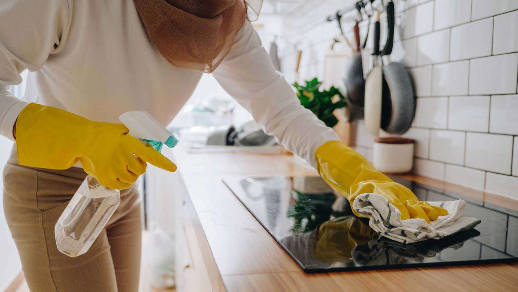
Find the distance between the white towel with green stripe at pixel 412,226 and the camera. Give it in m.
0.947
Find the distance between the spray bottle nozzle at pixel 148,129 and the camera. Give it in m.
0.913
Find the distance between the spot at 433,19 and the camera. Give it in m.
1.495
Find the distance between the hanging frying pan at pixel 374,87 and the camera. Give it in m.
1.633
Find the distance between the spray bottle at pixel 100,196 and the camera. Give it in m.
1.018
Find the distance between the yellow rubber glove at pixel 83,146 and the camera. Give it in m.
0.910
